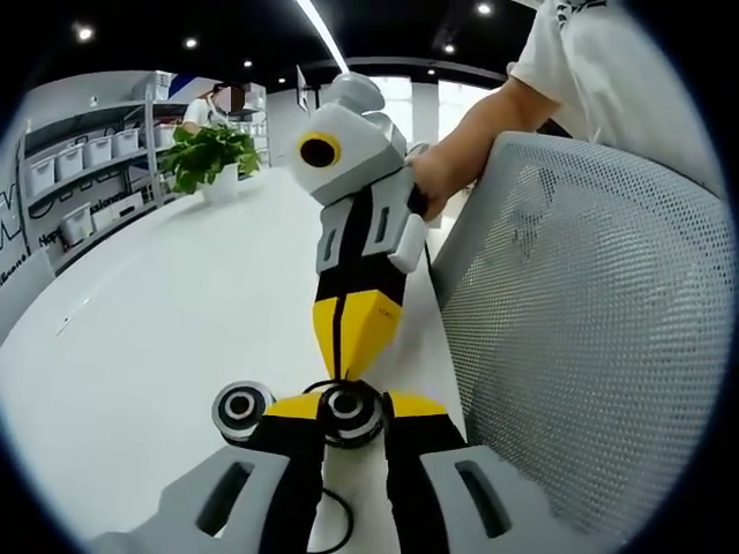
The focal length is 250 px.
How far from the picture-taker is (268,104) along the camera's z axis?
150.49 inches

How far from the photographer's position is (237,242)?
0.38 meters

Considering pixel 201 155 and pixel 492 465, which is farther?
pixel 201 155

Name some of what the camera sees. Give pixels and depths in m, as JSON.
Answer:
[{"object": "metal wheel", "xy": [350, 417], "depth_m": 0.116}]

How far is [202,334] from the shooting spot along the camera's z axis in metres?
0.19

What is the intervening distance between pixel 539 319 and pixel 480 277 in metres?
0.08

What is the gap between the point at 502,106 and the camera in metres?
0.22

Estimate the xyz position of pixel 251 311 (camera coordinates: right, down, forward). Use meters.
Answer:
(-0.116, 0.030, 0.225)

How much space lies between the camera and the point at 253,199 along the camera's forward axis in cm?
68.5

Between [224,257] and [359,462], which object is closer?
[359,462]

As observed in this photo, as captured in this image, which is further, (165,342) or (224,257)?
(224,257)

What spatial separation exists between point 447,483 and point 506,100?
371mm

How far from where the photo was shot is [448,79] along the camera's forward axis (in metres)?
3.57

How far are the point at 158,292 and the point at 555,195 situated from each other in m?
0.46

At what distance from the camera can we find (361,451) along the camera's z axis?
0.12 m

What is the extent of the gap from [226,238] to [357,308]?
388 millimetres

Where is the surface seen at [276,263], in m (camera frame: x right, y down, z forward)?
(-0.118, -0.023, 0.306)

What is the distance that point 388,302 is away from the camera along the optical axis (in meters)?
0.13
